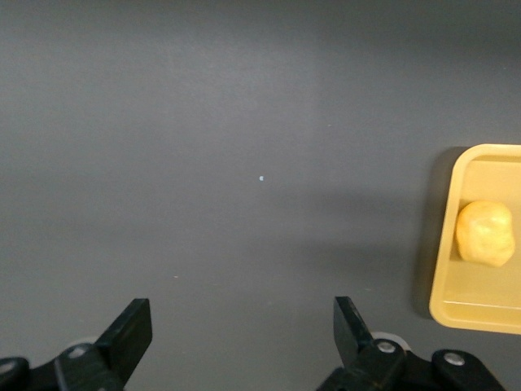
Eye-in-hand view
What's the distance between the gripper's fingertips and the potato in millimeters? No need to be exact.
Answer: I estimate 373mm.
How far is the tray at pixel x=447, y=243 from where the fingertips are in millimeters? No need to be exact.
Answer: I'd put it at 371mm.
